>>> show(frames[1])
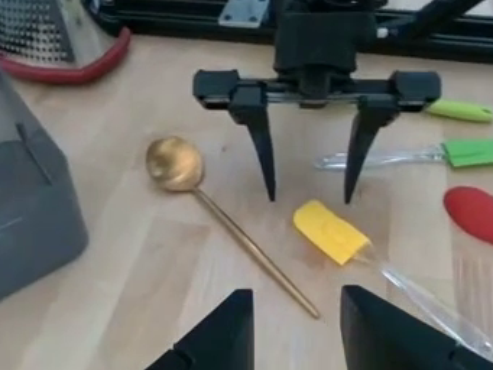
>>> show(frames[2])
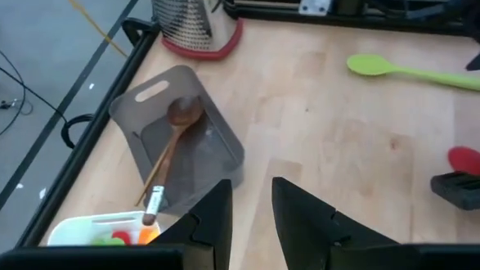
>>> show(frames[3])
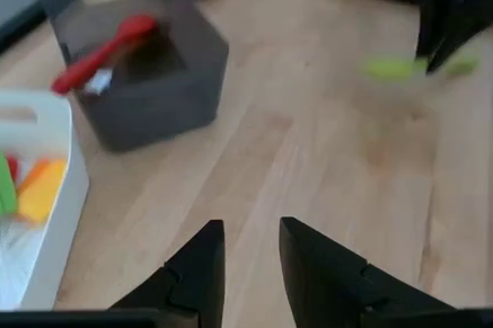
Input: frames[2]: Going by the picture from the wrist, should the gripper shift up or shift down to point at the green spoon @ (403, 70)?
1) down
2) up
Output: 2)
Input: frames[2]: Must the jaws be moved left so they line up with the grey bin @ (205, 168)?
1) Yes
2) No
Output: 1)
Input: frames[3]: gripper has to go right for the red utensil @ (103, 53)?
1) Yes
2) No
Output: 2)
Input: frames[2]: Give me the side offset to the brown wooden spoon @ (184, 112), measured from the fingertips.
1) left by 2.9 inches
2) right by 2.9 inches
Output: 1)
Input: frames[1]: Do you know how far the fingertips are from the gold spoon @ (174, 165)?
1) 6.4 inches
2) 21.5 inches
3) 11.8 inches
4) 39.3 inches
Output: 3)
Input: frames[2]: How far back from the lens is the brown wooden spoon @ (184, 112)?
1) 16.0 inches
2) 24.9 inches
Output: 1)
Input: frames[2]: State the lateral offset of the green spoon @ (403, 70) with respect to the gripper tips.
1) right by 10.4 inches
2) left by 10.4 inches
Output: 1)
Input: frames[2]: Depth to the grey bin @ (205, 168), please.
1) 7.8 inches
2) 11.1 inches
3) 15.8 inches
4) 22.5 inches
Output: 3)
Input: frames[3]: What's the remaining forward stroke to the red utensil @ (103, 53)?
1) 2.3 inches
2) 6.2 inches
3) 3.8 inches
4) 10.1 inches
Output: 4)
